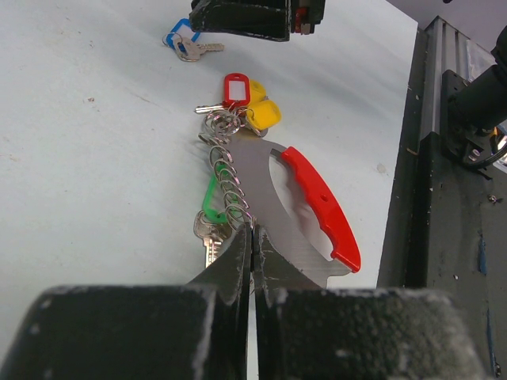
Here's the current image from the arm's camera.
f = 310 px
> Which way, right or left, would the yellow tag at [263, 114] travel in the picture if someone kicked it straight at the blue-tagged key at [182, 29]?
left
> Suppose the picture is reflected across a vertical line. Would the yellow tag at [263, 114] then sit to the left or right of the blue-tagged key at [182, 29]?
left
